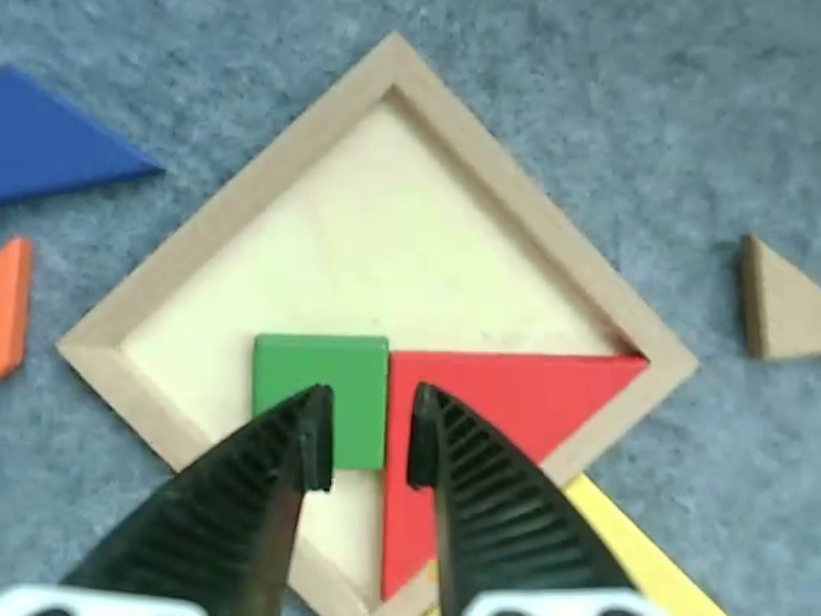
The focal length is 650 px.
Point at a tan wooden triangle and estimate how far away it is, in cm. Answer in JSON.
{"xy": [774, 300], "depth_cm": 17.1}
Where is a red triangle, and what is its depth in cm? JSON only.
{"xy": [519, 395], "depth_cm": 17.2}
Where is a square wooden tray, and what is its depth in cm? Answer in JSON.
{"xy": [395, 62], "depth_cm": 16.9}
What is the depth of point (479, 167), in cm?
17.1
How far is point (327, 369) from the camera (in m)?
0.169
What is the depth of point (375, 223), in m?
0.177
